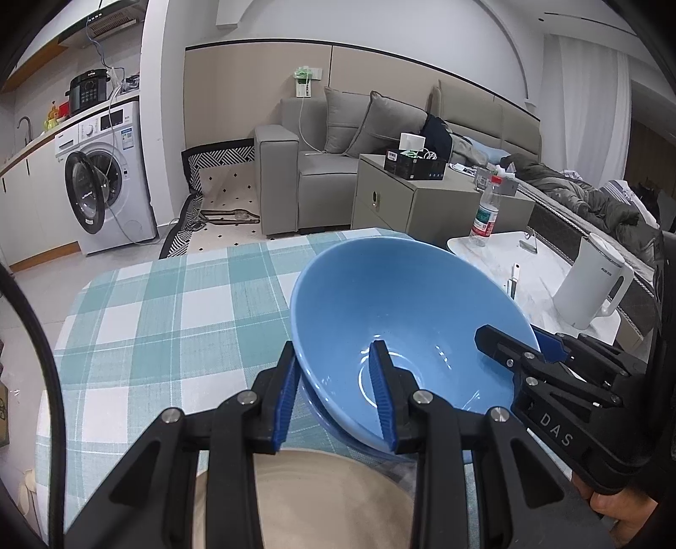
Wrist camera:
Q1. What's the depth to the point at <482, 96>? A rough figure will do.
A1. 170 centimetres

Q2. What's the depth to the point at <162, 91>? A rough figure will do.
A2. 83 centimetres

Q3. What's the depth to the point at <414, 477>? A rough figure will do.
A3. 18 centimetres

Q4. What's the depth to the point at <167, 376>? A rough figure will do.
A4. 23 centimetres

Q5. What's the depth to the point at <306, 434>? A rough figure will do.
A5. 21 centimetres

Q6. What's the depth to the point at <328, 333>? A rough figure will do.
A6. 16 centimetres

